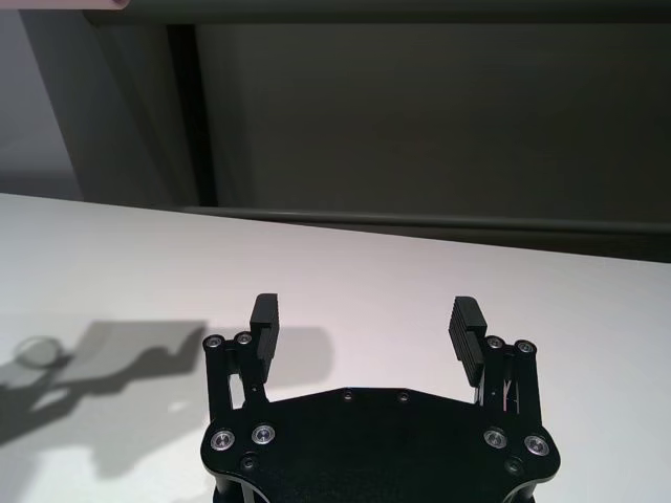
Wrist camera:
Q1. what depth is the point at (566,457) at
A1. 23.3cm.

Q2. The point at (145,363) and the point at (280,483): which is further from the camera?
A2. The point at (145,363).

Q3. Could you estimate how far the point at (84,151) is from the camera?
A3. 61.7cm.

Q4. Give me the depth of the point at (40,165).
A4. 60.2cm.

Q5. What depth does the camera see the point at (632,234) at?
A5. 74.7cm.

